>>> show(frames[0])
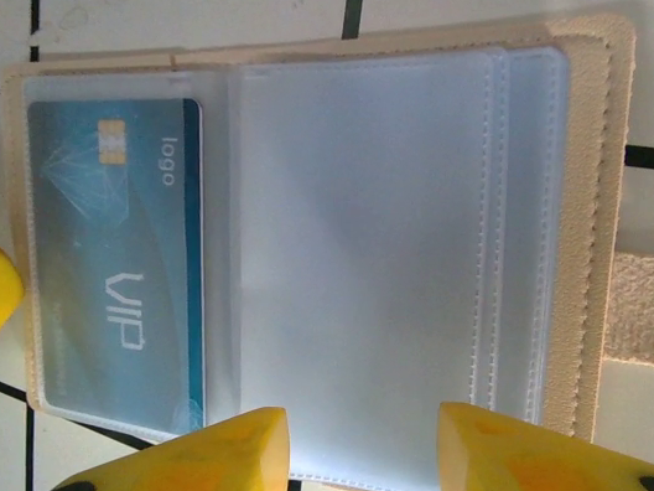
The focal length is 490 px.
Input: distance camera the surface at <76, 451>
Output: About 16.2 cm
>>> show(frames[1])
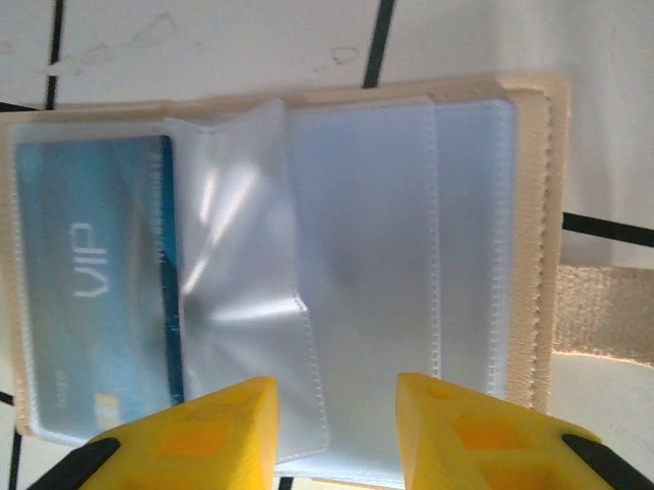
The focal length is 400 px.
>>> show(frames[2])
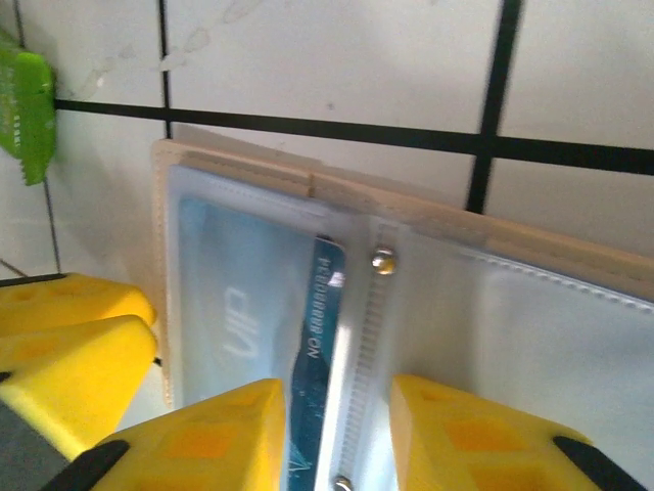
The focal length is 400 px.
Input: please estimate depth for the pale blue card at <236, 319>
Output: About 12.4 cm
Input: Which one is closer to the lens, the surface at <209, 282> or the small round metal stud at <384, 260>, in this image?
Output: The small round metal stud at <384, 260>
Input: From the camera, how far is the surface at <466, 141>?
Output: About 7.9 cm
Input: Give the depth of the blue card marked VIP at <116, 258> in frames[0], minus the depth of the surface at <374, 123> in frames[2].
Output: 4.1 cm
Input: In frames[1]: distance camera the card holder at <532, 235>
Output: About 9.2 cm
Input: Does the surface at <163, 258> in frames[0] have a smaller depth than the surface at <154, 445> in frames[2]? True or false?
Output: False
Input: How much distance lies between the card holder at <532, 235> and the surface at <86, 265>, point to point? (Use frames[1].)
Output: About 12.0 cm
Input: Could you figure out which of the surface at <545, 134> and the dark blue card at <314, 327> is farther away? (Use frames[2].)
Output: The dark blue card at <314, 327>
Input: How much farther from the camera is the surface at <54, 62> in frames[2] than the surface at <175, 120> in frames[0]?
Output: 4.3 cm
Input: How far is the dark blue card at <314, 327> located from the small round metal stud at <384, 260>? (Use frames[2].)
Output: About 2.8 cm
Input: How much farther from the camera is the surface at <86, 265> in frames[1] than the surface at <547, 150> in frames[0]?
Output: 2.6 cm
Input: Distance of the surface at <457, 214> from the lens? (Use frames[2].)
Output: About 8.2 cm
